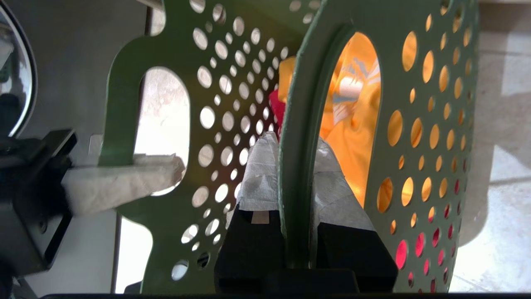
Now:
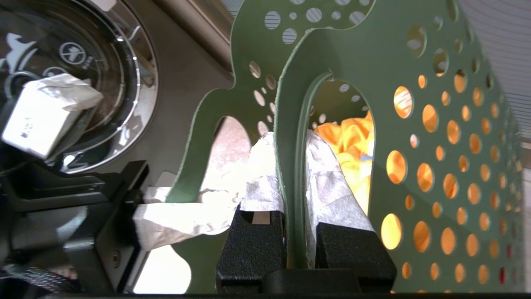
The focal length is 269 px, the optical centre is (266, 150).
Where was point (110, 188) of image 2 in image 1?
moved
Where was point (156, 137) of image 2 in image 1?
[58, 95]
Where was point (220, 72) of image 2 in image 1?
out of view
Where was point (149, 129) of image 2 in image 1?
[43, 87]
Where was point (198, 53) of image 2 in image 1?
out of view
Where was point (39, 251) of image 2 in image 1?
out of view
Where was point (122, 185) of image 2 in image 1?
moved
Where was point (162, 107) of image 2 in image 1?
[43, 54]
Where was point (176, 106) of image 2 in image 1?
[63, 49]
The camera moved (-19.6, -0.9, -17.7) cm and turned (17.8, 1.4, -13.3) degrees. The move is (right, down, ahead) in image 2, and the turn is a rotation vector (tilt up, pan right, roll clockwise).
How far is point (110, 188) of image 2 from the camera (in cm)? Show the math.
Match in image 1: it moved, so can't triangulate
Estimated depth ≈ 18.2 cm
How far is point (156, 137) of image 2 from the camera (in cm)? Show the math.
Match in image 1: (58, 95)
Lens distortion: small
Corrected for the turn = (58, 95) rotated by (-17.8, -1.4, 13.3) degrees = (65, 132)
Disparity in x = 65 − 156 = -91 px
Pixels from centre = 65 − 266 = -201 px
Depth = (focal length × move right − pixels from centre × move ahead) / disparity = (269 × (-19.6) − (-201) × (-17.7)) / (-91) = (-5272.4 − 3557.7) / (-91) = -8830.1 / (-91) = 97.0 cm
